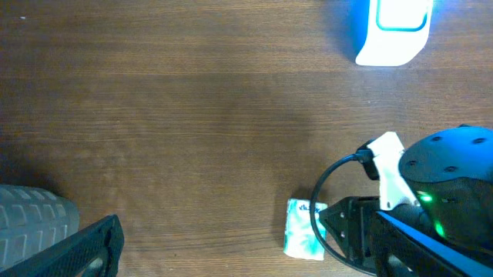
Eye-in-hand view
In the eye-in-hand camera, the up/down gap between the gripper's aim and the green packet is 0.21 m down.
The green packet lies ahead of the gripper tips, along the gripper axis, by 0.17 m.
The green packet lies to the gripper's right.
